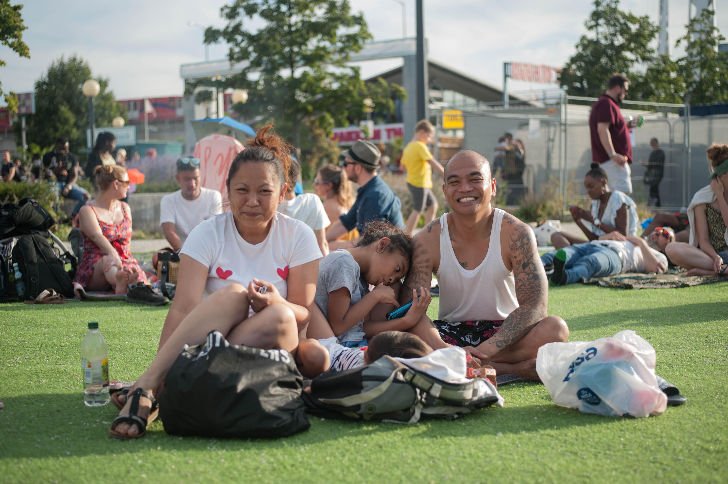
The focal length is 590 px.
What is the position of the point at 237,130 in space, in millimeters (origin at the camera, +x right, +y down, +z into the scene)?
(-2045, -1817, 9508)

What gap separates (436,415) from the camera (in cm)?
258

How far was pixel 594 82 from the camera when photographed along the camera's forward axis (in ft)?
82.5

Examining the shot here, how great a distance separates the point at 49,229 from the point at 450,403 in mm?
5769

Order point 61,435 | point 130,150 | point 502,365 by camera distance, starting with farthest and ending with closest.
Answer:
point 130,150 > point 502,365 > point 61,435

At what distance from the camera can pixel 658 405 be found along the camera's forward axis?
2576mm

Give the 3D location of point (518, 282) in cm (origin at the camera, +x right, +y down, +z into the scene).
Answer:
(86, 23, 329)

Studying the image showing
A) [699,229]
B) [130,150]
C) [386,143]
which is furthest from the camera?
[130,150]

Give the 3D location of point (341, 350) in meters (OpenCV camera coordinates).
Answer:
(-0.12, 0.57, 3.10)

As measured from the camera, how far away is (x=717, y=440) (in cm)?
230

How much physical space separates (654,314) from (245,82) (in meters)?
19.5

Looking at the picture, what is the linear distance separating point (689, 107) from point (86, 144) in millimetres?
40110

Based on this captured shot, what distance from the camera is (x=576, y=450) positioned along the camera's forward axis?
88.6 inches

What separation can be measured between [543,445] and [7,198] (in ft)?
32.9

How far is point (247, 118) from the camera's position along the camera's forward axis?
22.3 metres

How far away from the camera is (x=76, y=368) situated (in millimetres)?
3445

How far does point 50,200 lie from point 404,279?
9.58 meters

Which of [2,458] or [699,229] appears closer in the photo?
[2,458]

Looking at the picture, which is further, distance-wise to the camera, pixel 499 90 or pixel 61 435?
pixel 499 90

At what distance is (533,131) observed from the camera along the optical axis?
14789 mm

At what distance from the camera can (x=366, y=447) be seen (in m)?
2.27

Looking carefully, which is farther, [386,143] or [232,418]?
[386,143]

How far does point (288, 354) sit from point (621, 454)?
136cm
